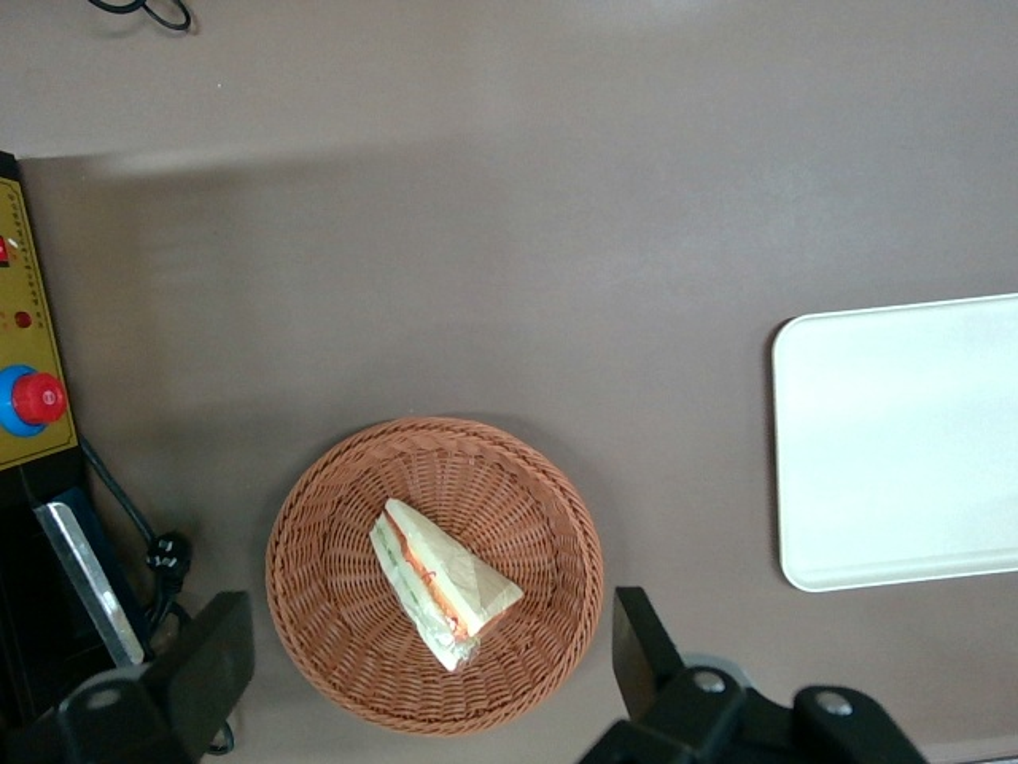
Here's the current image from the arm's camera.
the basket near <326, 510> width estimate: 29.1 cm.
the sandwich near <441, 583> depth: 48.8 cm.
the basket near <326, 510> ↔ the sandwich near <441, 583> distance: 14.0 cm.
